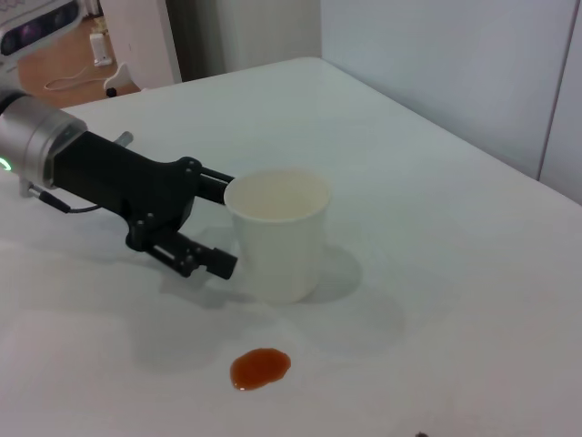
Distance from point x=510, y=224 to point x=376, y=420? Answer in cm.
Close to 23.2 cm.
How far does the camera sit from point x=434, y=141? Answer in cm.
Looks like 60.4 cm.
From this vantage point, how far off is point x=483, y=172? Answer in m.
That's 0.546 m.
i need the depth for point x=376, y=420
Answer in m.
It's 0.323 m away.
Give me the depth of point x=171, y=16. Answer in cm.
194.6 cm from the camera.
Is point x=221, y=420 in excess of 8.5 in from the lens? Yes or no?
yes
